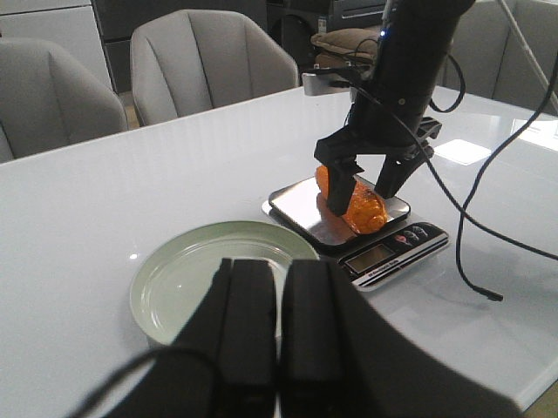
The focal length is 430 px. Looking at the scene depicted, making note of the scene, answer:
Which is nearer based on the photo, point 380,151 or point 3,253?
point 380,151

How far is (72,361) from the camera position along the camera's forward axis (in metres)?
0.397

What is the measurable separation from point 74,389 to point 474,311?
1.236 ft

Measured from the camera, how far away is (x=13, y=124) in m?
1.006

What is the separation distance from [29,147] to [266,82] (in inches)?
25.08

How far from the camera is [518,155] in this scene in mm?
699

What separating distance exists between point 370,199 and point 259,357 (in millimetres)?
403

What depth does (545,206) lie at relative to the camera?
1.872 ft

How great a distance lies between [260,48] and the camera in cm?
122.8

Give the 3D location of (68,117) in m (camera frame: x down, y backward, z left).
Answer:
(-0.173, -1.026, 0.503)

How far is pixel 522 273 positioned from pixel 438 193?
0.564ft

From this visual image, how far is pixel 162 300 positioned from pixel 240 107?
1.999 feet

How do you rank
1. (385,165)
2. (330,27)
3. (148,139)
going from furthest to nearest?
(330,27) > (148,139) > (385,165)

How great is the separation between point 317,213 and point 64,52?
84.1 cm

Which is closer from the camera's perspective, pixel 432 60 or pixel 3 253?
pixel 432 60

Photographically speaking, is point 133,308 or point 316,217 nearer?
point 133,308

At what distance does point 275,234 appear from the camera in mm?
511

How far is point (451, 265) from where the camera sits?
1.586 ft

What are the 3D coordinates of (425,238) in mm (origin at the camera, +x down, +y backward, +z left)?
(55, -490, -166)

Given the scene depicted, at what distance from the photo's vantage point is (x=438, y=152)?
0.723 meters

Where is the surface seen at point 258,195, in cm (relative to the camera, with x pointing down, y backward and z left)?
(0.9, -63.5, 3.2)

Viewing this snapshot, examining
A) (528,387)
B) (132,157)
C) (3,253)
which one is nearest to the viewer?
(528,387)

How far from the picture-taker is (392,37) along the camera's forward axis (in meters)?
0.365
